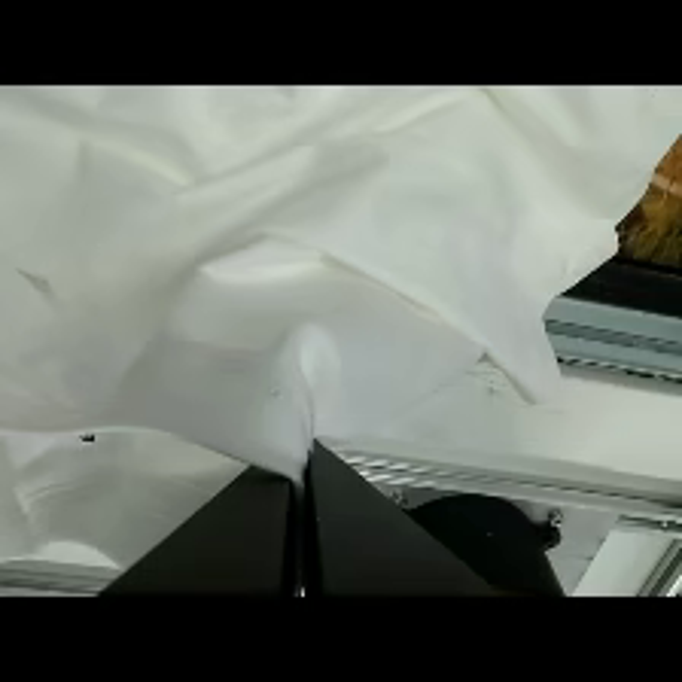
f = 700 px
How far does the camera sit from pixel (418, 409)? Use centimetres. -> about 40.4 centimeters
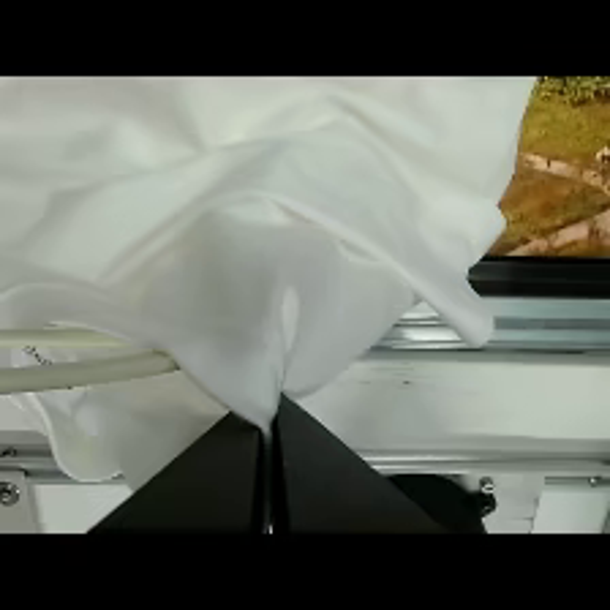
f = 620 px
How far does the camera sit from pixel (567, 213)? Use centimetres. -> about 38.1 centimeters
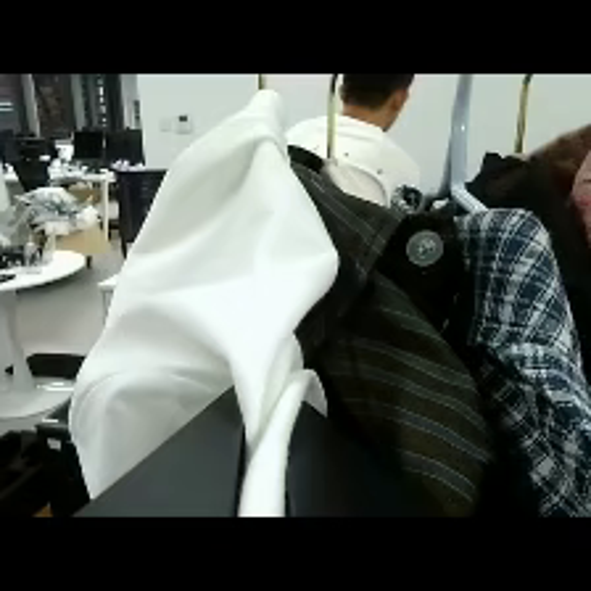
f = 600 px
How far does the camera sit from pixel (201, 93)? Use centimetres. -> about 396.1 centimeters
